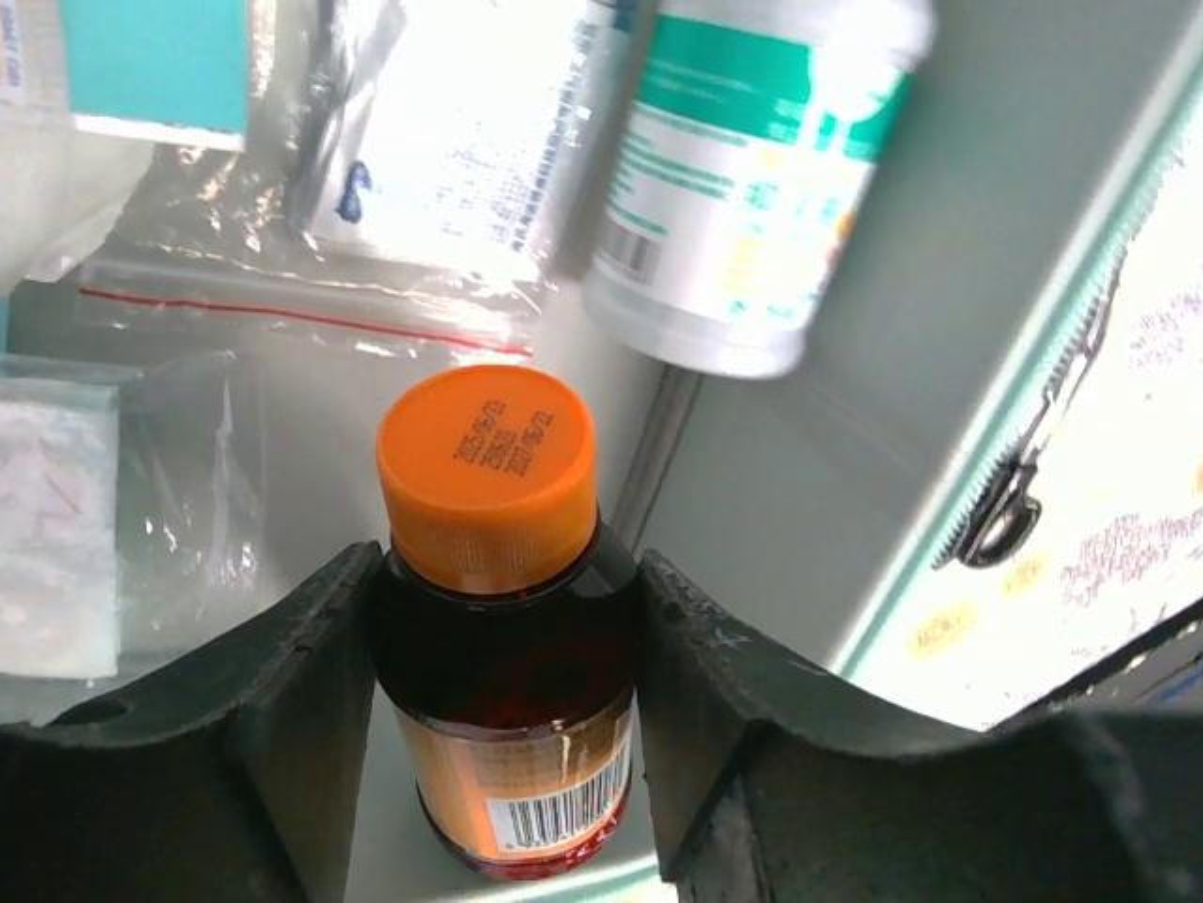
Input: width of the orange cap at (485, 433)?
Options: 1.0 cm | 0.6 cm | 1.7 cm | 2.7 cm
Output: 2.7 cm
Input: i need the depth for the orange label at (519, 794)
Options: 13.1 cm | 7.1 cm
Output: 13.1 cm
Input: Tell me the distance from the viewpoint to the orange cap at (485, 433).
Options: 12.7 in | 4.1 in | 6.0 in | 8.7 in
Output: 4.1 in
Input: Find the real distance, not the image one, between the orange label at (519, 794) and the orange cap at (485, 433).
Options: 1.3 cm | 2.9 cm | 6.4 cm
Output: 6.4 cm
